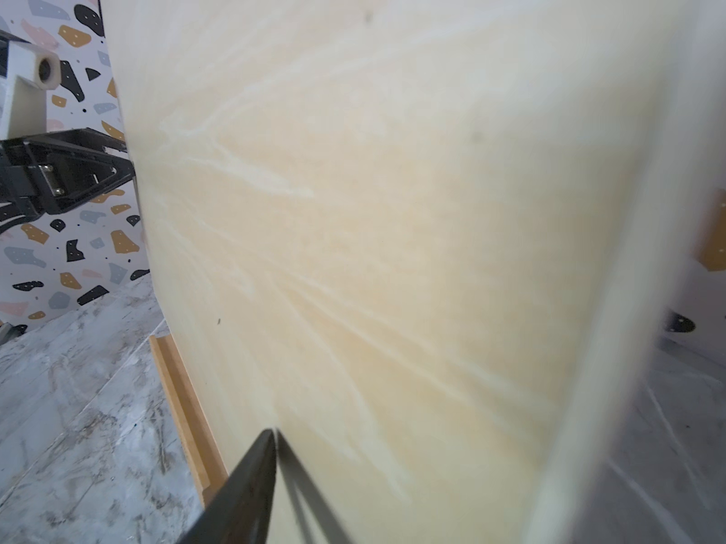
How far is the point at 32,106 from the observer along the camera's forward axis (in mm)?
276

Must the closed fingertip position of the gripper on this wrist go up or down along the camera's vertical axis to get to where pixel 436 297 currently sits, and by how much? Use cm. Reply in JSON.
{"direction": "up", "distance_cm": 4.7}

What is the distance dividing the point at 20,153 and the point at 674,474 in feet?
1.732

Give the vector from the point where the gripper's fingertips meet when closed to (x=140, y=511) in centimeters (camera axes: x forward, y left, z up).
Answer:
(13.7, 17.1, -12.4)

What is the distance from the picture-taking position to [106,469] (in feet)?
0.878

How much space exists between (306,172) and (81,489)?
36.8 centimetres

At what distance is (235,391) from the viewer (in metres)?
0.129

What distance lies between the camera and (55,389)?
1.234 ft

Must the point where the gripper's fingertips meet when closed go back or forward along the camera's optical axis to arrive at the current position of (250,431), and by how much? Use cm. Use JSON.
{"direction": "forward", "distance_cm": 2.6}

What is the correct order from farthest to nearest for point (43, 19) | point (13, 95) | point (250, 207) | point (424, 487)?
point (43, 19) → point (13, 95) → point (250, 207) → point (424, 487)

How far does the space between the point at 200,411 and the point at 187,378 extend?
0.041 metres

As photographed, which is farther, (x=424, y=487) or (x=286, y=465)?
(x=286, y=465)

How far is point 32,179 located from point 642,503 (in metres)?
0.506

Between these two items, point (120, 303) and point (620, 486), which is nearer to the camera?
point (620, 486)

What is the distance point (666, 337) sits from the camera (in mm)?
244

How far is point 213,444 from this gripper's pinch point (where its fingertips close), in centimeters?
15.0

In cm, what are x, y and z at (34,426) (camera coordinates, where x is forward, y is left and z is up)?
(33.4, 37.4, -16.4)

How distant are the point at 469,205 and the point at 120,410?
42.0cm

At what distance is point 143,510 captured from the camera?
0.763 feet

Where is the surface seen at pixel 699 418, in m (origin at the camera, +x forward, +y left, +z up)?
(0.194, -0.205, -0.083)

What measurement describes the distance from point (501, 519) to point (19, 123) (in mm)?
436

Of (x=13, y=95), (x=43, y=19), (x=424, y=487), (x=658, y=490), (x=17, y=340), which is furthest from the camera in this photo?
(x=17, y=340)

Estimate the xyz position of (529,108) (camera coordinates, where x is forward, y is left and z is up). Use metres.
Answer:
(0.033, -0.017, 0.016)

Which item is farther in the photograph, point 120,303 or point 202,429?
point 120,303

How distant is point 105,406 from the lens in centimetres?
32.8

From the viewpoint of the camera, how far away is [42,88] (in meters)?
0.272

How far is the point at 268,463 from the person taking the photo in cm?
8.2
